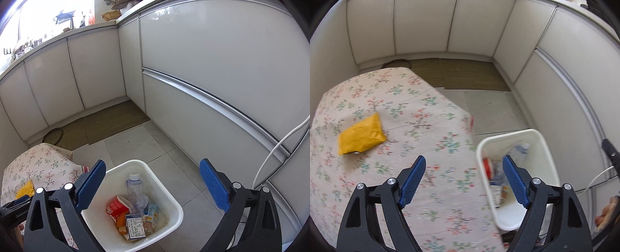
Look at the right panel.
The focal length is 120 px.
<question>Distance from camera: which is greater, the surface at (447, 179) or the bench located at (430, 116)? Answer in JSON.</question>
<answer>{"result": "bench located at (430, 116)"}</answer>
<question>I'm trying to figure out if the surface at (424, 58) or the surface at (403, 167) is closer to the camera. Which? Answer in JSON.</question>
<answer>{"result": "surface at (403, 167)"}</answer>
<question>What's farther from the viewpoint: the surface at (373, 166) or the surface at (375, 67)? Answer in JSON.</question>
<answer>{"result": "surface at (375, 67)"}</answer>
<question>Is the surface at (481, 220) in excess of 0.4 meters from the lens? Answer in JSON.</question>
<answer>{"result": false}</answer>
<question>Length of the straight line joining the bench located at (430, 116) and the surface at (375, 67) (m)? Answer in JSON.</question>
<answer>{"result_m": 0.924}</answer>
